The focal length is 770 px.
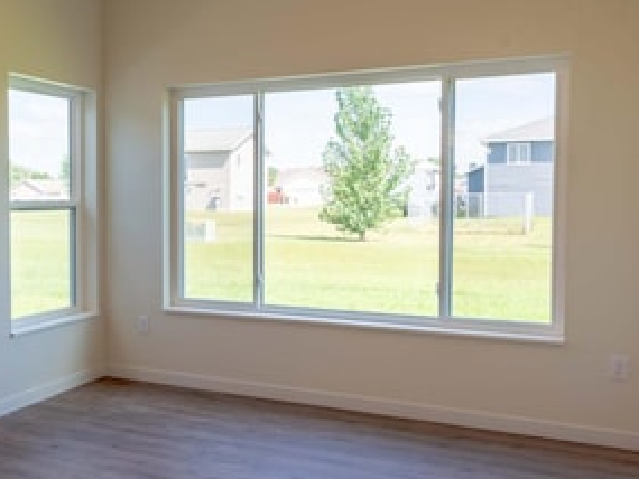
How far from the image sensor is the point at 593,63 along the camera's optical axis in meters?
4.25

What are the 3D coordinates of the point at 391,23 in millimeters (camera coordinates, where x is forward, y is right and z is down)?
(4551, 389, -1248)

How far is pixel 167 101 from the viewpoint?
5.11 meters

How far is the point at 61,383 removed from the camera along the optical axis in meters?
4.86

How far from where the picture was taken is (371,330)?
4754mm

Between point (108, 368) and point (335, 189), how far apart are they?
2070mm

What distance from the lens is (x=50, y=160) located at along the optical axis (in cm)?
484

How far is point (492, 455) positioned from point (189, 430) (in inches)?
62.3

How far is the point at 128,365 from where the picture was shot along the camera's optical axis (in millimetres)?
5293

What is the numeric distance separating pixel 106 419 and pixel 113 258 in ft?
4.37

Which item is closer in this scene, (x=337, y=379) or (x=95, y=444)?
(x=95, y=444)

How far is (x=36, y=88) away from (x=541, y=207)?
3.10 meters

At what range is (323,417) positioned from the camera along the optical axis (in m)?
4.61

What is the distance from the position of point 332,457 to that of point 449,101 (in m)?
2.14

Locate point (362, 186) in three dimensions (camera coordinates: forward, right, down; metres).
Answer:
(4.87, 0.24, -0.33)

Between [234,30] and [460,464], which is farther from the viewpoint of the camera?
[234,30]

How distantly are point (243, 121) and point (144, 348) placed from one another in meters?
1.71

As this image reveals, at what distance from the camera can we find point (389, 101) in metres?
4.78

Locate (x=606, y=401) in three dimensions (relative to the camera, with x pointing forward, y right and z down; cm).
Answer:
(435, 147, 85)

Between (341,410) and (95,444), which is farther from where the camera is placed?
(341,410)

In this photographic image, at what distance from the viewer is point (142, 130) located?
511cm
